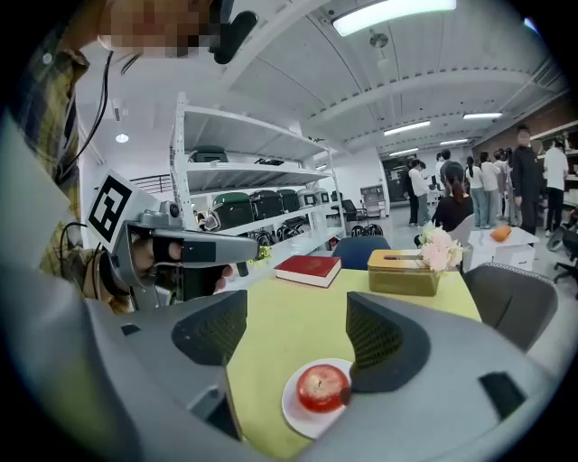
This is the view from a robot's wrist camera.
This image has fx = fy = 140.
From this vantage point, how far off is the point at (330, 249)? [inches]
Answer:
I'd estimate 98.7 in.
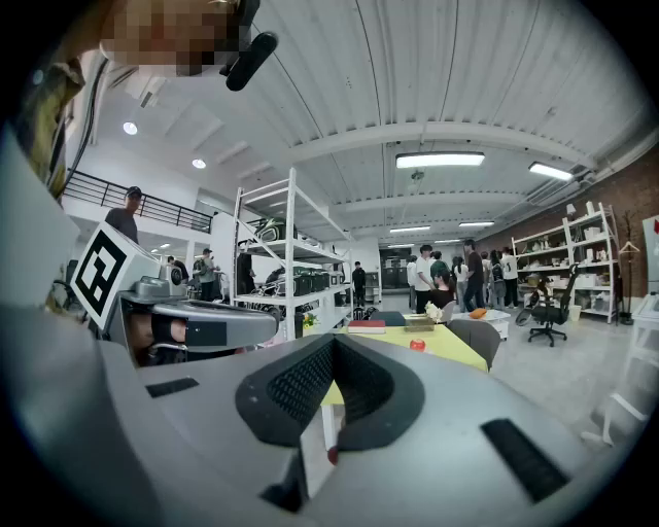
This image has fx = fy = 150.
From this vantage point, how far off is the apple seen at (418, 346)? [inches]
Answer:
I'd estimate 25.7 in.
